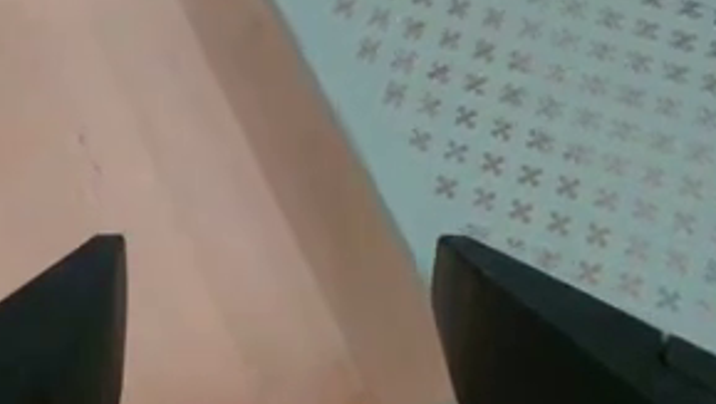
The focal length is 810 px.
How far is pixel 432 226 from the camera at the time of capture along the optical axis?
0.799 ft

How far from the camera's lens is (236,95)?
39.7 centimetres

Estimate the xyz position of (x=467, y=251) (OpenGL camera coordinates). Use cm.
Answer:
(1.3, -0.6, -10.4)

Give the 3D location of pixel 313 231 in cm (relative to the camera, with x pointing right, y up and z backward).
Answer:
(-2.2, -1.4, -39.1)

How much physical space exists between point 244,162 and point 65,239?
9.4 cm

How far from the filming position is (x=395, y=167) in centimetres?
24.5

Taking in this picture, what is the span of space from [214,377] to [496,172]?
18.6 cm

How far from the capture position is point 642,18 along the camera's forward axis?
265 mm

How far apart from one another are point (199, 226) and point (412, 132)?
16.8cm

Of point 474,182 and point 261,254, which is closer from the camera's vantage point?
point 474,182

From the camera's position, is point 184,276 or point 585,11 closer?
point 585,11

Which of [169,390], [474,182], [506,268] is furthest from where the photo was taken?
[169,390]

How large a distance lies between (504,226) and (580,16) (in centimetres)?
7.2

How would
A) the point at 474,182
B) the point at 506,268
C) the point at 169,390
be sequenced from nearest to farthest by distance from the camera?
1. the point at 506,268
2. the point at 474,182
3. the point at 169,390

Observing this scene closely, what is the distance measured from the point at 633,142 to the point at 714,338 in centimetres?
5.9

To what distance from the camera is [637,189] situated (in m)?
0.254

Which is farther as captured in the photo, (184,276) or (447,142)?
(184,276)

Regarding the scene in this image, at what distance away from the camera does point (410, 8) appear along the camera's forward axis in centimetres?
25.5

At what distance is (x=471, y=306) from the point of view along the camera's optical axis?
0.099m

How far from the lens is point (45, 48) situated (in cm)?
38.8

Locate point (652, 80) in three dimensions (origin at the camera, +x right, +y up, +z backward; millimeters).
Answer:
(88, 38, -261)

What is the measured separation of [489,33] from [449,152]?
0.133 ft

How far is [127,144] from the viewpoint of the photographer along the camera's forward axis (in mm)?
386
